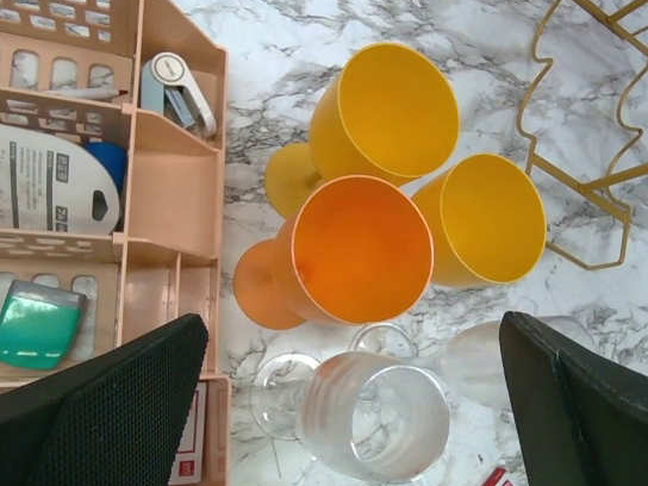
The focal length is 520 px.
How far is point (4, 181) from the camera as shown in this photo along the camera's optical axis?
1.091 feet

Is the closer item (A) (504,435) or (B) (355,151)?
(B) (355,151)

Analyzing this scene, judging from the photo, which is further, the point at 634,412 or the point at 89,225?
the point at 89,225

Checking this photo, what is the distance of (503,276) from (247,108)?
0.258m

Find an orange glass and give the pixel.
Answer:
[361,250]

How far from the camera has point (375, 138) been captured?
37.4cm

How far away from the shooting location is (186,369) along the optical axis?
13.6cm

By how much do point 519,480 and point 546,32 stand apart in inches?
20.15

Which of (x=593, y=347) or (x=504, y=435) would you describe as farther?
(x=593, y=347)

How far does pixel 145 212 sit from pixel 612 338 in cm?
50.5

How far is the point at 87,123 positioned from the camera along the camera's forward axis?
346 mm

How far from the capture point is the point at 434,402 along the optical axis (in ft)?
0.874

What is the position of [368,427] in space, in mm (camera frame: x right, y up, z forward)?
(29, -118, 327)

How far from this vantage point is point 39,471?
0.079 metres

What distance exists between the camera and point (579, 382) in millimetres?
89

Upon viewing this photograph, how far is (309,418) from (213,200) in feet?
0.594

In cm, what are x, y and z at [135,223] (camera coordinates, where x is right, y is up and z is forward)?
(-12.8, 1.3, 36.7)

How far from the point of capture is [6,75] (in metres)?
0.385
